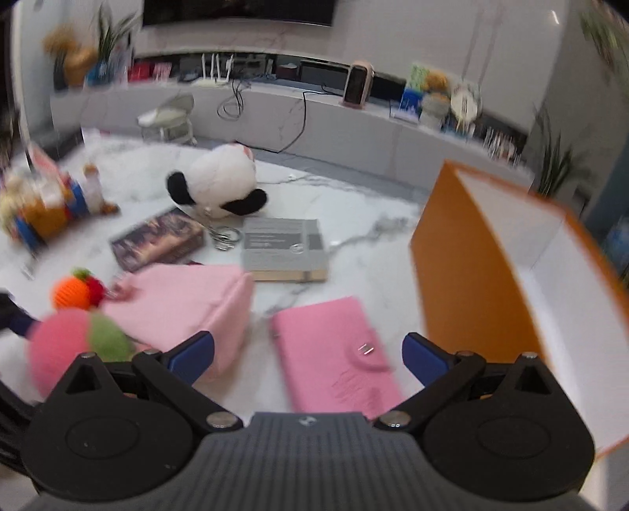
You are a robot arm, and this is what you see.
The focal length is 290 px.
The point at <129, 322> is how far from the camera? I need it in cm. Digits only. 16.6
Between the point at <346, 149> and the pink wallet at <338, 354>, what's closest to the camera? pink wallet at <338, 354>
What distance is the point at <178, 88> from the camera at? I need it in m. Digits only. 1.282
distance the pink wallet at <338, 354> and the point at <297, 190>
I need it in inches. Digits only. 10.2
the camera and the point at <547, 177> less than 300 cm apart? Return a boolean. true
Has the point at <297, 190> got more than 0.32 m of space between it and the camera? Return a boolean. true
